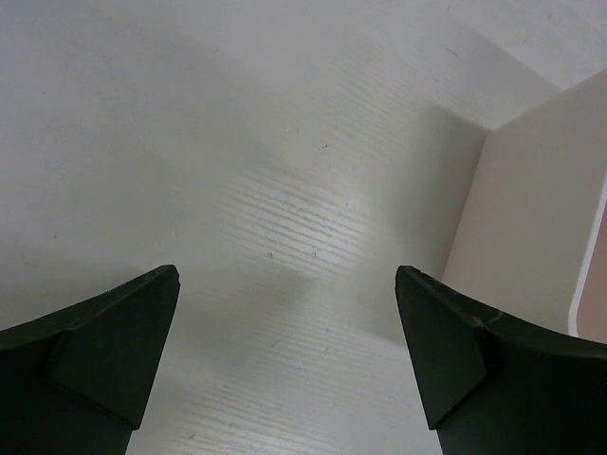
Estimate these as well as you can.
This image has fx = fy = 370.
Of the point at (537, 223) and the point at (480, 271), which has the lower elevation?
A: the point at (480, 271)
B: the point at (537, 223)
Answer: A: the point at (480, 271)
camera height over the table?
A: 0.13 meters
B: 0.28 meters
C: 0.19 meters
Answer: C: 0.19 meters
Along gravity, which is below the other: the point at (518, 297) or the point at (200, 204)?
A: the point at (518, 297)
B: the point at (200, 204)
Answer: B: the point at (200, 204)
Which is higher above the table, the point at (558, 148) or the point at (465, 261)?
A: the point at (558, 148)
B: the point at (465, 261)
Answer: A: the point at (558, 148)
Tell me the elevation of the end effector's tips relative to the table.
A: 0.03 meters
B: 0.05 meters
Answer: B: 0.05 meters
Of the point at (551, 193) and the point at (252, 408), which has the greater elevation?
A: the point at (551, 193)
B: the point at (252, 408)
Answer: A: the point at (551, 193)
